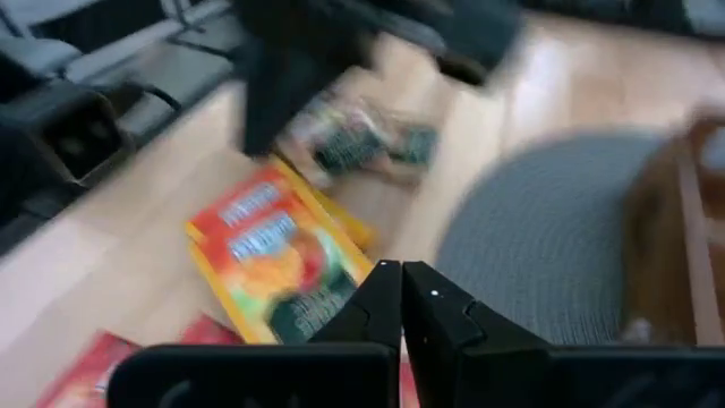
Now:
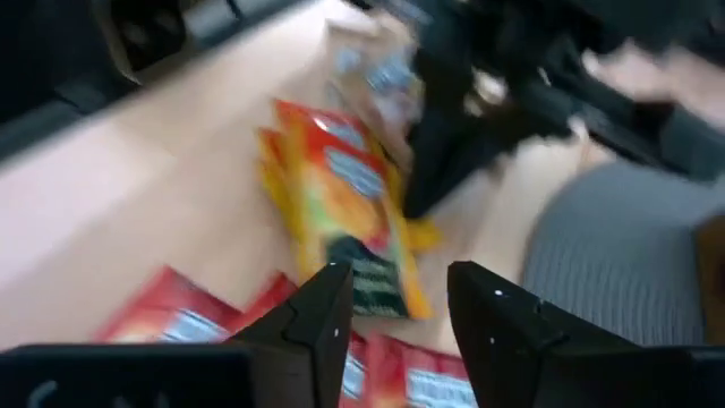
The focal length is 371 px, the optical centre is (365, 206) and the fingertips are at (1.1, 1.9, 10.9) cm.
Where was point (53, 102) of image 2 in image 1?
[19, 215]
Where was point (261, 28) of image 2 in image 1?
[194, 112]
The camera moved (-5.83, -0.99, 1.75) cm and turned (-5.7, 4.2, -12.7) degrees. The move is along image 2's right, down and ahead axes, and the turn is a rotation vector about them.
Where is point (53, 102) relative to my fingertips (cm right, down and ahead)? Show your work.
Match in image 1: (19, 215)
Lens distortion: small
Corrected for the turn = (19, 215) rotated by (5.7, -4.2, 12.7) degrees = (-29, 91)
Disparity in x = -29 - 53 = -82 px
Pixels from centre = -29 - 365 = -394 px
Depth = (focal length * move right - pixels from centre * move ahead) / disparity = (371 * (-5.83) - (-394) * 1.75) / (-82) = (-2162.93 - (-689.5)) / (-82) = -1473.43 / (-82) = 18.0 cm
Right of the camera ≈ -15.4 cm
Down from the camera ≈ -5.1 cm
From the fingertips = (right, down, depth) - fingertips = (-15.4, -5.1, 18.0) - (1.1, 1.9, 10.9) = (-16.5, -7.0, 7.1) cm
Between the fingers? no
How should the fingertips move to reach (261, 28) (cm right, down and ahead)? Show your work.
Match in image 1: (194, 112)
Lens distortion: small
Corrected for the turn = (194, 112) rotated by (5.7, -4.2, 12.7) degrees = (184, 26)
Disparity in x = 184 - 261 = -77 px
Pixels from centre = 184 - 365 = -181 px
Depth = (focal length * move right - pixels from centre * move ahead) / disparity = (371 * (-5.83) - (-181) * 1.75) / (-77) = (-2162.93 - (-316.75)) / (-77) = -1846.18 / (-77) = 24.0 cm
Right of the camera ≈ -6.8 cm
Down from the camera ≈ -11.6 cm
From the fingertips = (right, down, depth) - fingertips = (-6.8, -11.6, 24.0) - (1.1, 1.9, 10.9) = (-7.9, -13.5, 13.1) cm
Between the fingers? no
